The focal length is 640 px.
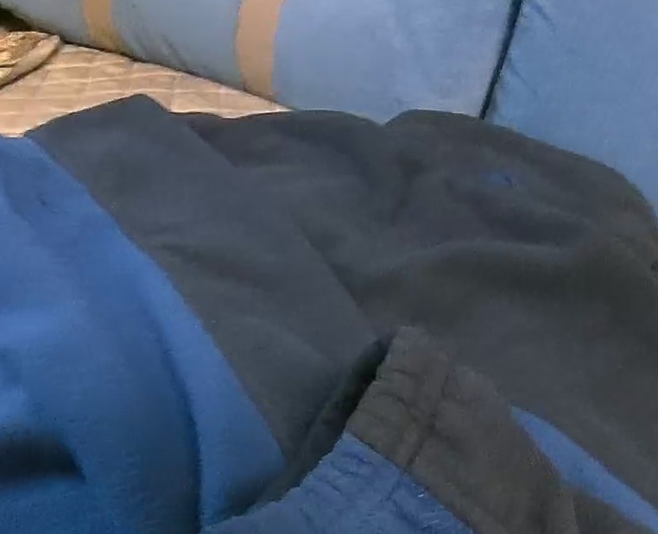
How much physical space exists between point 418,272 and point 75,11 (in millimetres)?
508

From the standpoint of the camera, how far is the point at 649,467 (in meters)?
0.251

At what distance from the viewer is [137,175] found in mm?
357

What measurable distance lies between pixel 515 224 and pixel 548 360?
81 mm

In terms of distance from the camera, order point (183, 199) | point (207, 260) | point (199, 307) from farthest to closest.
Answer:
point (183, 199) → point (207, 260) → point (199, 307)

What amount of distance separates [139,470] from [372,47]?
1.272 feet

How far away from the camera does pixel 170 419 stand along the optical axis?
20.9 centimetres

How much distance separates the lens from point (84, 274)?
10.28 inches

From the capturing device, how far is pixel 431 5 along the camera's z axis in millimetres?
468

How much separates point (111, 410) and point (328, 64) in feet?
1.239

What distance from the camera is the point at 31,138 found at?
1.225ft

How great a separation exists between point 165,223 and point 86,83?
1.157 ft

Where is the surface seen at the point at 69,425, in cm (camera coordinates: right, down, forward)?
(-8.8, 5.1, 20.6)

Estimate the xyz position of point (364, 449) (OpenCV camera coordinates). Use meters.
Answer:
(0.009, 0.044, 0.155)

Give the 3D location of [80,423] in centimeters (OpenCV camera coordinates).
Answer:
(-8.3, 5.0, 20.5)

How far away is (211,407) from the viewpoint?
0.704ft

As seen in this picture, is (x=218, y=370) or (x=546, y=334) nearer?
(x=218, y=370)

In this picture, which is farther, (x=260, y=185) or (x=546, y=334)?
(x=260, y=185)

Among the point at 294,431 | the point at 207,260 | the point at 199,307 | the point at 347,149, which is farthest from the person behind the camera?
the point at 347,149

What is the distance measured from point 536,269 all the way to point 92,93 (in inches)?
17.36

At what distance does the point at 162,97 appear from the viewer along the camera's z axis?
568 mm

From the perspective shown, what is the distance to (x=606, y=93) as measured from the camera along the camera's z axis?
404 mm

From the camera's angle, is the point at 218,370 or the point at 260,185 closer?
the point at 218,370
